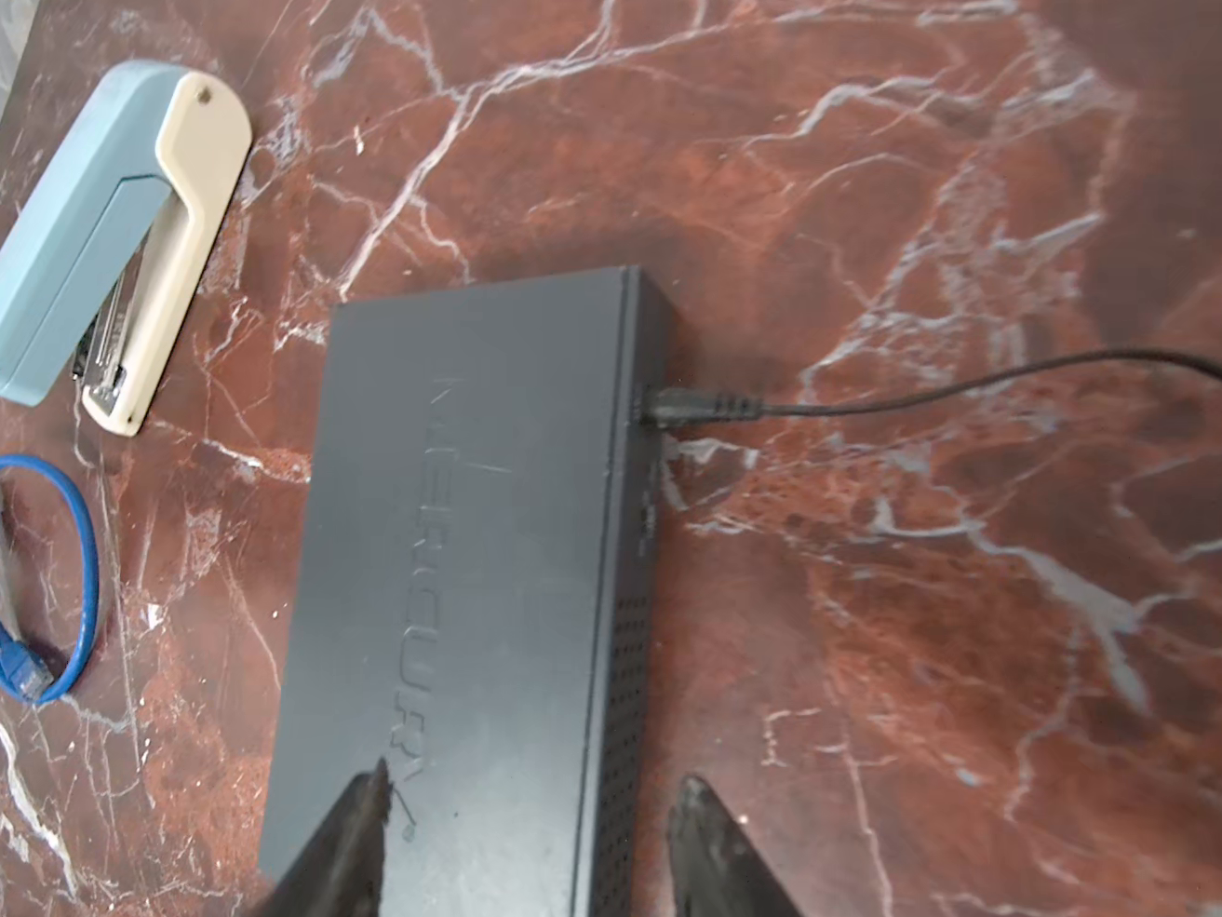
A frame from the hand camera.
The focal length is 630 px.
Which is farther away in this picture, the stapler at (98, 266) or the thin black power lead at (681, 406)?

The stapler.

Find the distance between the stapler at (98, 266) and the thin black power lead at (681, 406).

24.5cm.

